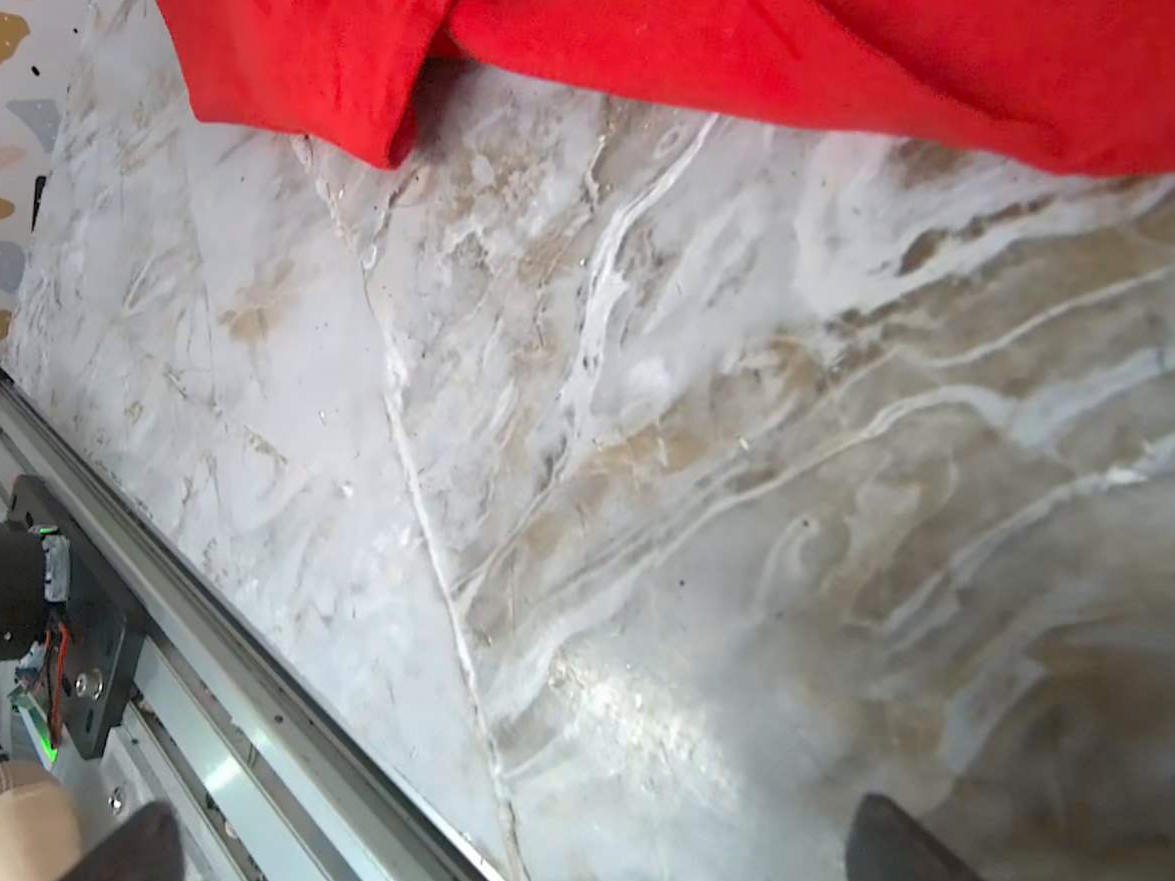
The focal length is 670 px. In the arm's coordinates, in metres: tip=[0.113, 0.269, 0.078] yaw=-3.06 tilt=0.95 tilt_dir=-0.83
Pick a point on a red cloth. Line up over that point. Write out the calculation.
Red cloth: pixel (1067, 11)
Going straight down, the gripper lands at: (700, 762)
Offset right in the picture ≈ 0.079 m
Offset up in the picture ≈ 0.124 m
Picture right, in the arm's axes = (cos(yaw), sin(yaw)) = (cos(-3.06), sin(-3.06)) = (-0.997, -0.082)
Picture up, in the arm's axes = (-sin(yaw), cos(yaw)) = (0.082, -0.997)
Move = offset right × picture right + offset up × picture up = 0.079 × (-0.997, -0.082) + 0.124 × (0.082, -0.997) = (-0.069, -0.130) m
Target = tip + move = (0.113, 0.269) + (-0.069, -0.130) = (0.044, 0.139) m
Distance to move = √((-0.069)² + (-0.130)²) = 0.147 m
Lined up already (within 0.02 m)? 0.147 ≥ 0.02, so no
